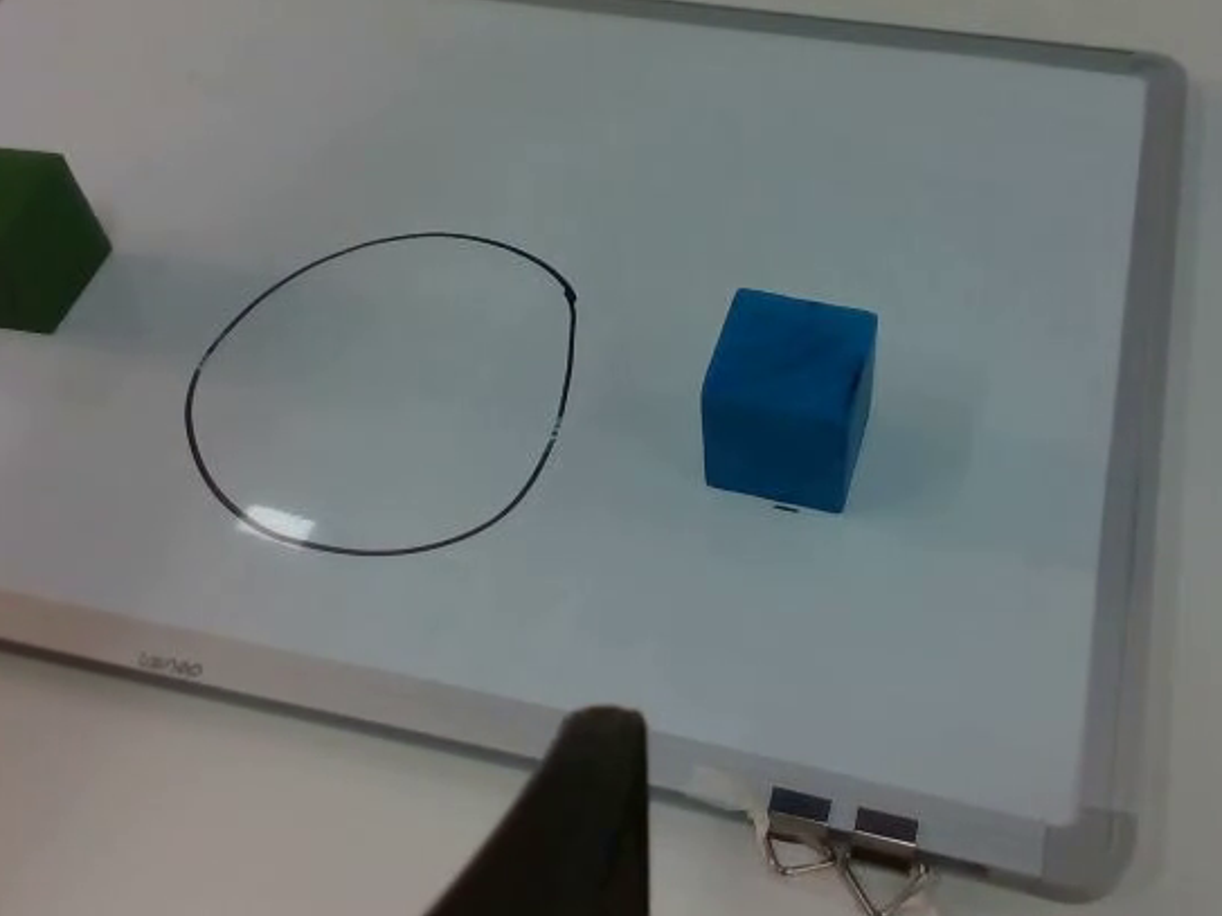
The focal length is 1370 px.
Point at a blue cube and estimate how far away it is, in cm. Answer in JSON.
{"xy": [791, 399], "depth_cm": 42.2}
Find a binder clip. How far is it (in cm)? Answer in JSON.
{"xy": [842, 856], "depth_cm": 38.2}
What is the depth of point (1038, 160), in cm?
56.8
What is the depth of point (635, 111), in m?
0.602
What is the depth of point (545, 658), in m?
0.424
